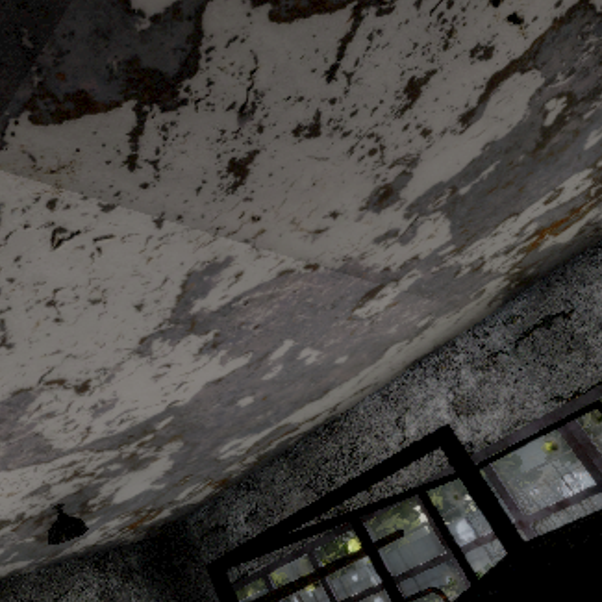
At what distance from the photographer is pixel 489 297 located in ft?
31.2

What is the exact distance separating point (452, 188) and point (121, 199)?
330cm

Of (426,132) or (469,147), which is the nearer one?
(426,132)

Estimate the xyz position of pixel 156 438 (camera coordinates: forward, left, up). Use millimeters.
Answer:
(7566, 1933, -1838)

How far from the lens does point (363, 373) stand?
9799 millimetres

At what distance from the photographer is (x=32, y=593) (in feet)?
33.9

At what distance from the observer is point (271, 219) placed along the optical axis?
4.63 meters

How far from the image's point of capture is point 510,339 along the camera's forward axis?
10220 millimetres

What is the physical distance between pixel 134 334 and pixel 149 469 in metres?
4.35

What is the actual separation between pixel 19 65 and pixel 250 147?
156 centimetres

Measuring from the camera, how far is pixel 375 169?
4.81 meters

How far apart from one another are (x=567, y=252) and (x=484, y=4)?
6.33 metres

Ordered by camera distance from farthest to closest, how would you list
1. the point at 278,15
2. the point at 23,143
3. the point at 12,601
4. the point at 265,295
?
the point at 12,601 → the point at 265,295 → the point at 278,15 → the point at 23,143

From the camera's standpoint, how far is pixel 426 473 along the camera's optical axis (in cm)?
1061

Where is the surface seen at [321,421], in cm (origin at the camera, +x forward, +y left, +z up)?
(1133, -35, -234)

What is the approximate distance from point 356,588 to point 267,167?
4766 cm

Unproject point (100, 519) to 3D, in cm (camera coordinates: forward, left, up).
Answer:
(977, 353, -387)

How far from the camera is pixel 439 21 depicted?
3.82 m

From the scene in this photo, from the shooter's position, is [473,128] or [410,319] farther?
[410,319]

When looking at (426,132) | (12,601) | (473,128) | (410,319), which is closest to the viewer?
(426,132)

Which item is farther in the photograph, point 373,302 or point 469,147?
point 373,302

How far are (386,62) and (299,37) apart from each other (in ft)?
2.44

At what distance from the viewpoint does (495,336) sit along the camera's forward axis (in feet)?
33.9
